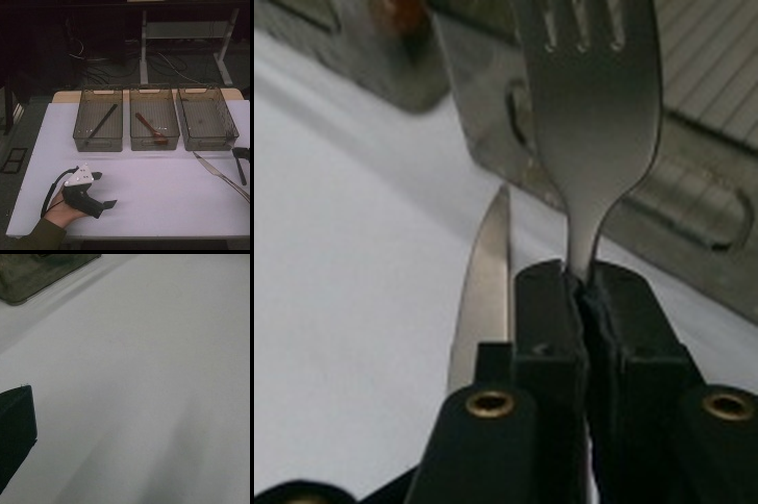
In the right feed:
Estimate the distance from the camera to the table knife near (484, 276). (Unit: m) Approximately 0.215 metres.
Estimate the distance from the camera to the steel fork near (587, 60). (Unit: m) Approximately 0.095 metres.
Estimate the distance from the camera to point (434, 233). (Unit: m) Approximately 0.230 metres.
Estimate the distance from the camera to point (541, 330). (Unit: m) Approximately 0.082 metres.
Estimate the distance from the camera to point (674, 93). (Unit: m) Approximately 0.251 metres.
